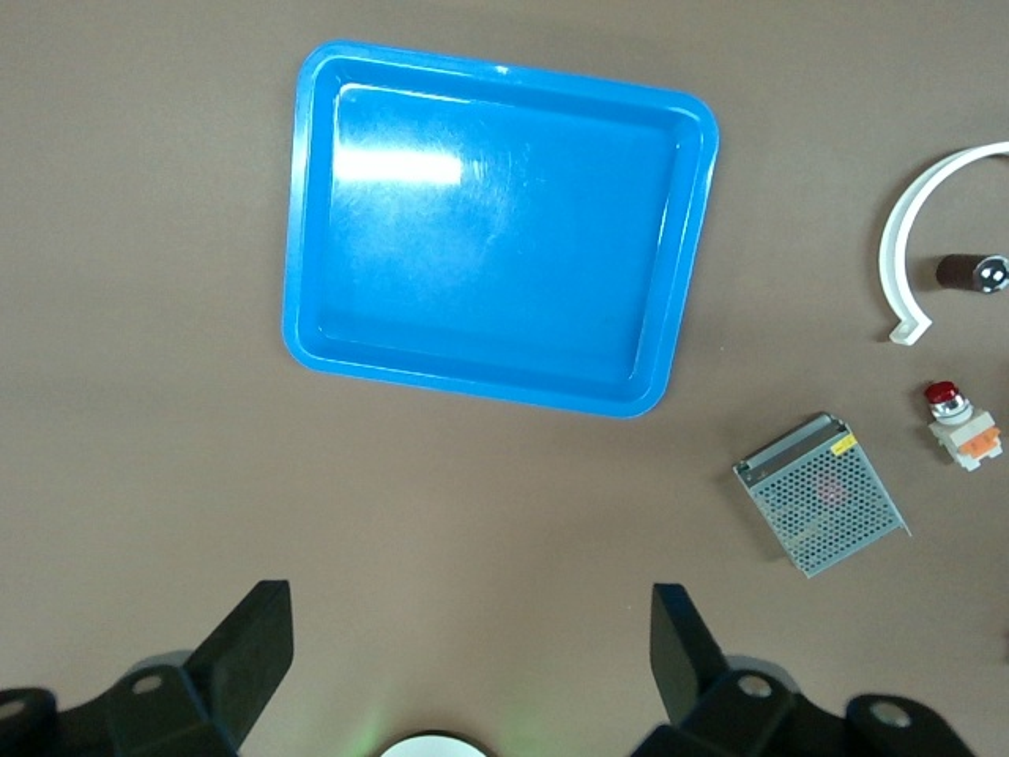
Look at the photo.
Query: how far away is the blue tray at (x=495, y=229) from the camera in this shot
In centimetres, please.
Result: 52.2 cm or so.
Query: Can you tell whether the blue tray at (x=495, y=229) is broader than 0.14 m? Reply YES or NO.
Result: YES
